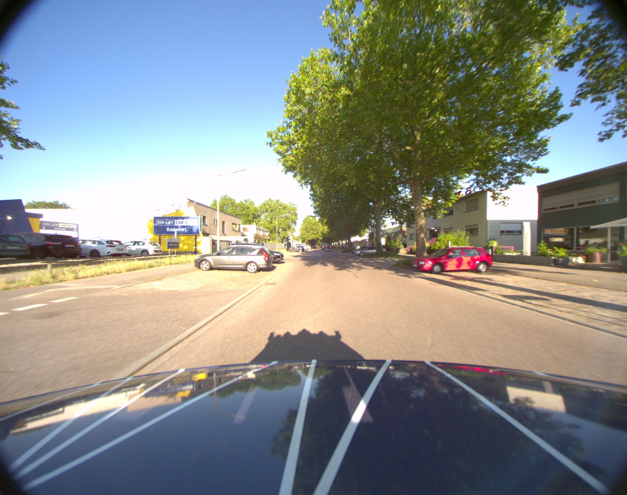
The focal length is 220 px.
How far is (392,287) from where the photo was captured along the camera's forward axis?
28.3ft

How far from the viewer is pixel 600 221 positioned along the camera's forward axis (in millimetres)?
15242

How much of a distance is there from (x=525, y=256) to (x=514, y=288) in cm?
1069

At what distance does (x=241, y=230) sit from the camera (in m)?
60.0

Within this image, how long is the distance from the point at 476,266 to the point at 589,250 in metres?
8.08

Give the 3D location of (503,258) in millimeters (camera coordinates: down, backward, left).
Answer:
(660, -17431, -14950)

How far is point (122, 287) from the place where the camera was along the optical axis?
26.4ft

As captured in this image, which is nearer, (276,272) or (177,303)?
(177,303)

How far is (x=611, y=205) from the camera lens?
14.7 meters

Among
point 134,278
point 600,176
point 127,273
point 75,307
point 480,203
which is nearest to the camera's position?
point 75,307

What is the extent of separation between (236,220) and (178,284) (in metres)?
42.2

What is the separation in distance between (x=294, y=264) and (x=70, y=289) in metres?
14.0

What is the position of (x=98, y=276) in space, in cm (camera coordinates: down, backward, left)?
(118, -966, 949)

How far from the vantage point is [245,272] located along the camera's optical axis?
531 inches

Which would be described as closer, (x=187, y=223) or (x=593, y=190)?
(x=593, y=190)

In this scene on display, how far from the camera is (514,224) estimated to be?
25.6m

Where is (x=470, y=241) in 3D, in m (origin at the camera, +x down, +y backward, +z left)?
(-1.14, -28.60, -20.23)

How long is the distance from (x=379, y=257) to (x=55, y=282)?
2400cm

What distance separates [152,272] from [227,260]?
3815 mm

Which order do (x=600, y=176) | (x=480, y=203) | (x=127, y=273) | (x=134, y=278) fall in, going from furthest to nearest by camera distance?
(x=480, y=203), (x=600, y=176), (x=127, y=273), (x=134, y=278)

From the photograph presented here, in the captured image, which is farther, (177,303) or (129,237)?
(129,237)

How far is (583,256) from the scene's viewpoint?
13.7m

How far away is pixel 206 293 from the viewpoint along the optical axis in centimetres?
802
